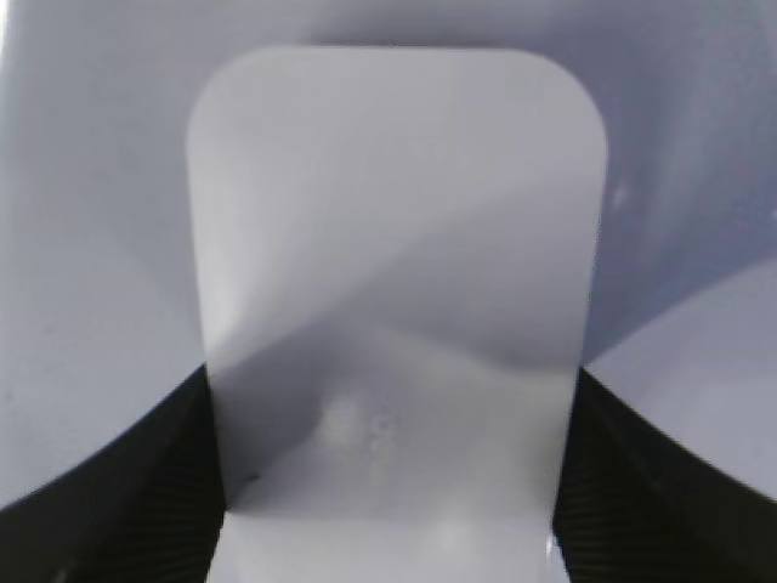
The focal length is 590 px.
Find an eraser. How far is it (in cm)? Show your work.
Position in the image: (395, 243)
Edge pixels: (200, 314), (586, 314)
Size in pixels = 586 - 200 = 386 px
Actual size ~ 6.3 cm
Depth = focal length * actual size / size in pixels = 590 * 6.3 / 386 = 9.6 cm
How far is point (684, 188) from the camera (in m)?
0.114
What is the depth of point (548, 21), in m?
0.102
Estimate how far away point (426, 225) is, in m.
0.092
